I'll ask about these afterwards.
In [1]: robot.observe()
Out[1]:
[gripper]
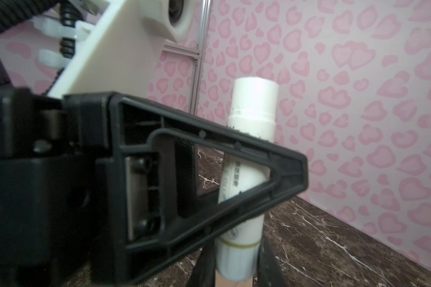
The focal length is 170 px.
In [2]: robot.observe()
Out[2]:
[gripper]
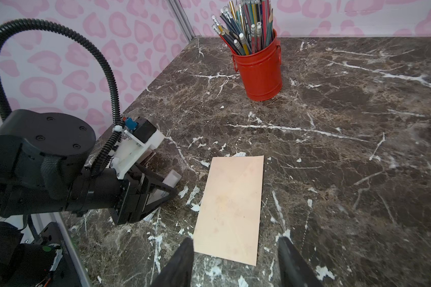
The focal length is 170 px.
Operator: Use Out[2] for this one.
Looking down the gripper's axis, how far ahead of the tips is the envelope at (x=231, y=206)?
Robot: Along the gripper's pointing direction, the envelope at (x=231, y=206) lies ahead of the fingertips by 5.8 inches.
